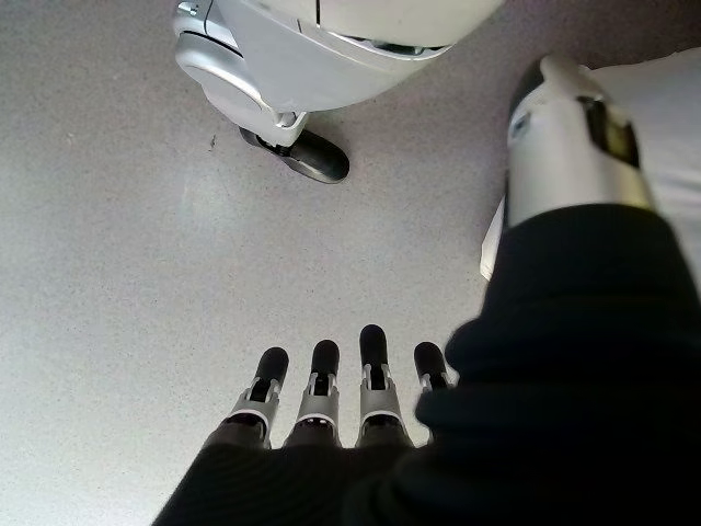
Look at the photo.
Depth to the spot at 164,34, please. 52.6 centimetres
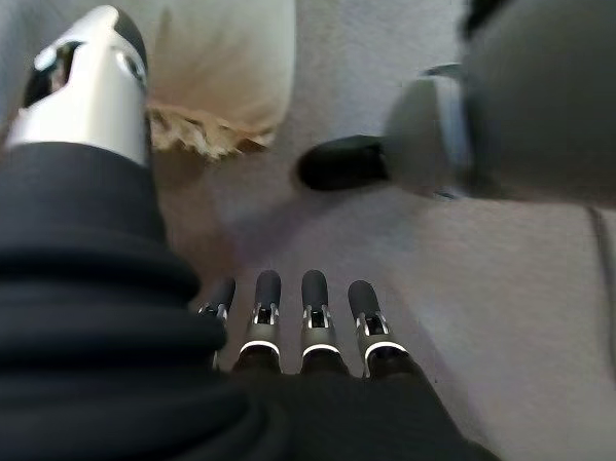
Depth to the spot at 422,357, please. 50.5 centimetres
